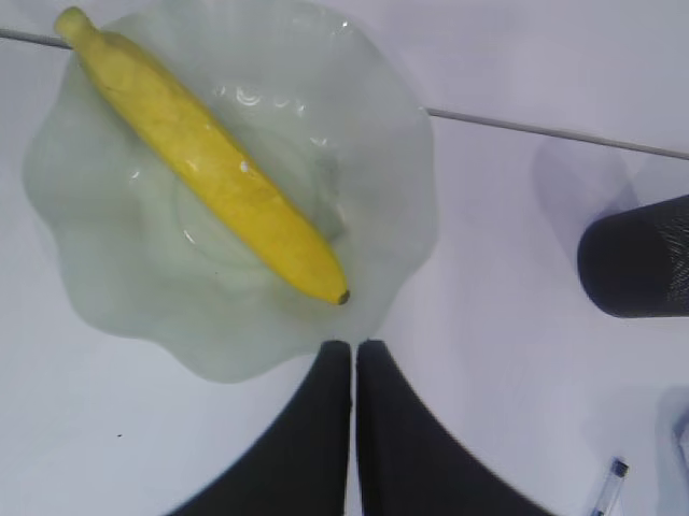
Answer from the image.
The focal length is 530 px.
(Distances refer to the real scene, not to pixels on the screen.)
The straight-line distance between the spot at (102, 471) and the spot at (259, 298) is 0.125 metres.
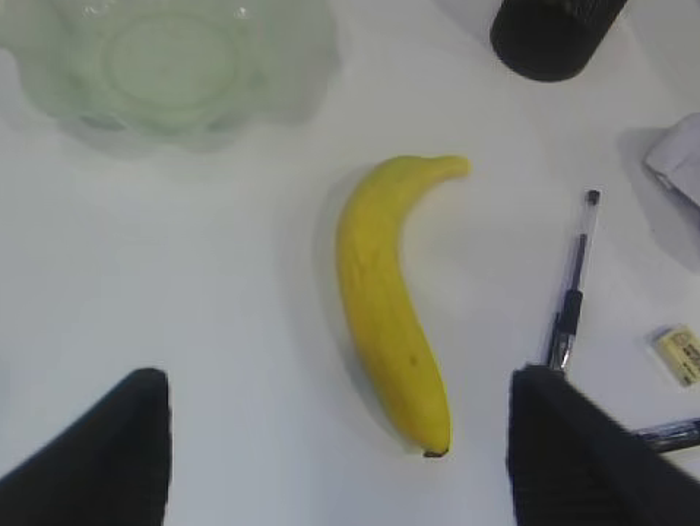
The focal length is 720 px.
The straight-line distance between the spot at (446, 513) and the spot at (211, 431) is 0.134 metres.
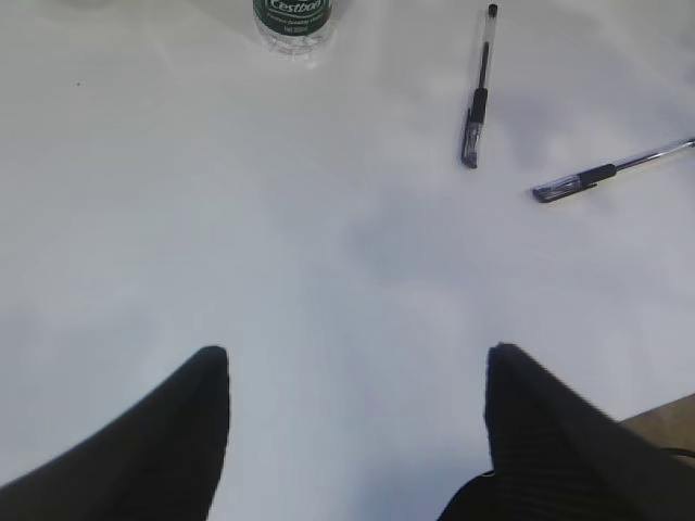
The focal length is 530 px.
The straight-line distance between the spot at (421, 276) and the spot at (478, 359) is 0.068 metres.
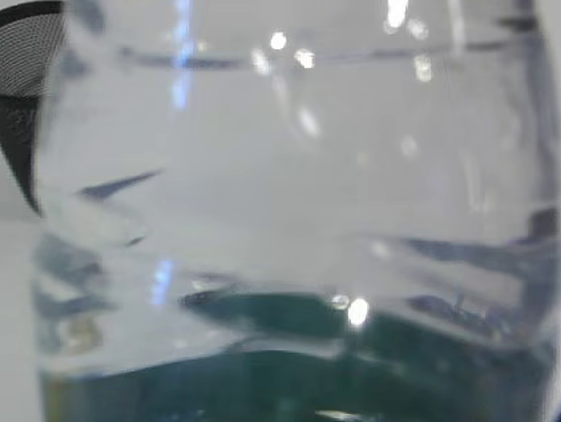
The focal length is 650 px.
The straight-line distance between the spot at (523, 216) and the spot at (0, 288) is 0.308 metres.
